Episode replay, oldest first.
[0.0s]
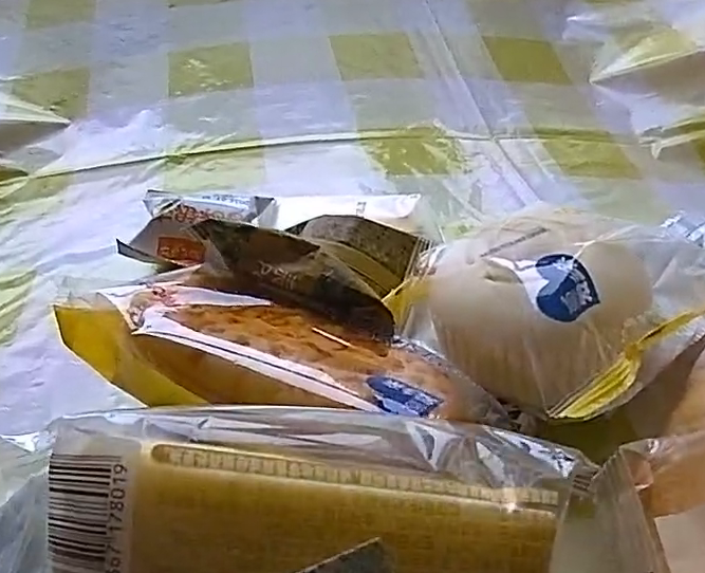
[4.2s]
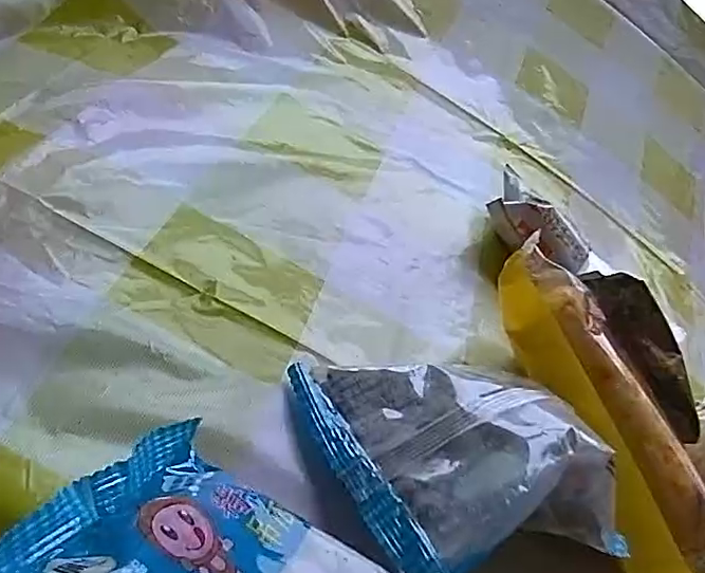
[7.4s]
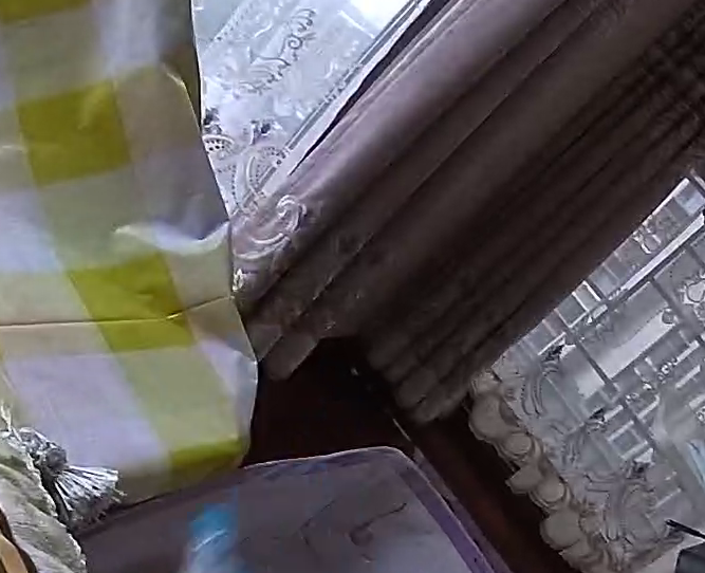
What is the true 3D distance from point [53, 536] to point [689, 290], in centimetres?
177
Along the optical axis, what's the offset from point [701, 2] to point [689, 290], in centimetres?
26
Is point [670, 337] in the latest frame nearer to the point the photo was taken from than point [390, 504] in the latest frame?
No.
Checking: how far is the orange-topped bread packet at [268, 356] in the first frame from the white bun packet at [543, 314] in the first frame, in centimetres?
7
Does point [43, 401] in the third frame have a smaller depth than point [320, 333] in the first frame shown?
No.
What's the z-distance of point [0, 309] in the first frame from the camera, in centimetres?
26
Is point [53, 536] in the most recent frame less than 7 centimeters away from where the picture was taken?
No.
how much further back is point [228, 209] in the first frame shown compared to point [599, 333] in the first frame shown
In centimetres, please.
11
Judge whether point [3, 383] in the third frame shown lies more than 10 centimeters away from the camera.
Yes.
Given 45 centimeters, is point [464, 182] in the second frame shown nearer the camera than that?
Yes.
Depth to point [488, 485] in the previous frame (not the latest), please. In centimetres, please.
15
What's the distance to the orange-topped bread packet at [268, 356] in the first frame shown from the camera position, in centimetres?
16
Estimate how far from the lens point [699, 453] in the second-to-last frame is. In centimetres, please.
22
